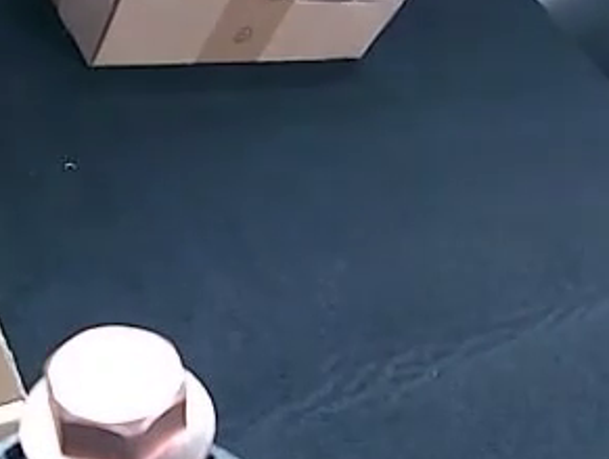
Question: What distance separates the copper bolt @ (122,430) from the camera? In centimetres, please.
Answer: 10.1 centimetres.

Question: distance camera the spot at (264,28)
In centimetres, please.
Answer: 46.4 centimetres.

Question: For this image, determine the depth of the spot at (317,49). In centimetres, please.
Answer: 50.3 centimetres.

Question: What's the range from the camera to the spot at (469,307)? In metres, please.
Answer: 0.462 metres.

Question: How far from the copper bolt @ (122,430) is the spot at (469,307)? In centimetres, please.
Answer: 37.4 centimetres.

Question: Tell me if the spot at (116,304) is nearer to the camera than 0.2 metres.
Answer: No.

